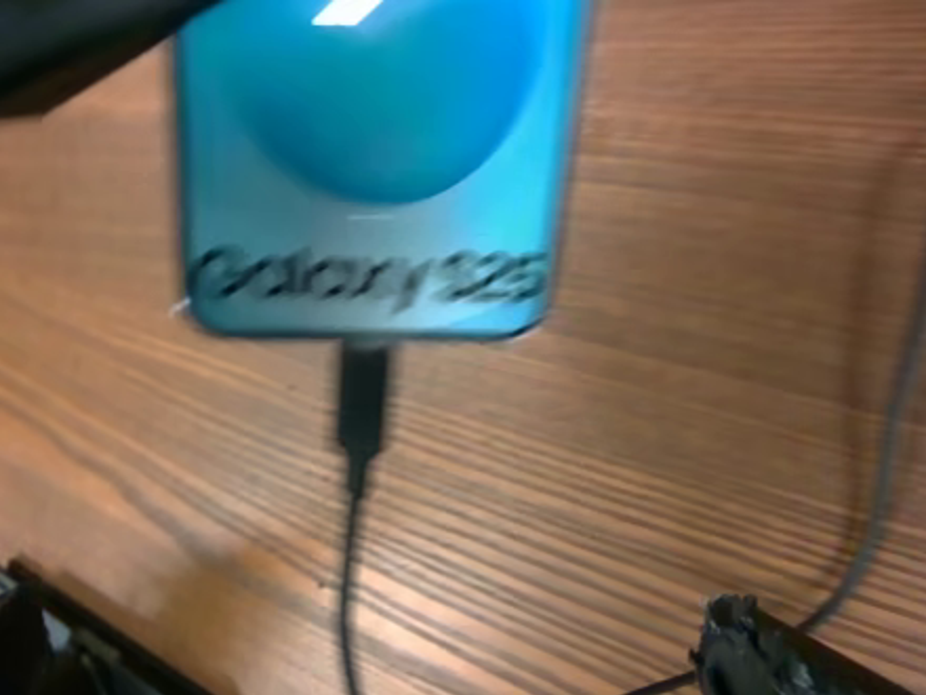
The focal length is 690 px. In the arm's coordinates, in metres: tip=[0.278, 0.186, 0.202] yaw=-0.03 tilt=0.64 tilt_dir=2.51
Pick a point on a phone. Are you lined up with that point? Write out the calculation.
Phone: pixel (375, 112)
Where the gripper would land if it went straight down: (654, 427)
Gap right in the image: about -0.013 m
Gap up in the image: about 0.078 m
Image right, in the arm's axes = (cos(yaw), sin(yaw)) = (cos(-0.03), sin(-0.03)) = (1.000, -0.030)
Image up, in the arm's axes = (-sin(yaw), cos(yaw)) = (0.030, 1.000)
Move = gap right * image right + gap up * image up = -0.013 * (1.000, -0.030) + 0.078 * (0.030, 1.000) = (-0.011, 0.078) m
Goal = tip + move = (0.278, 0.186) + (-0.011, 0.078) = (0.267, 0.264) m
Length of the move = sqrt((-0.011)^2 + 0.078^2) = 0.079 m
Lined up (within 0.02 m)? 0.079 >= 0.02, so no
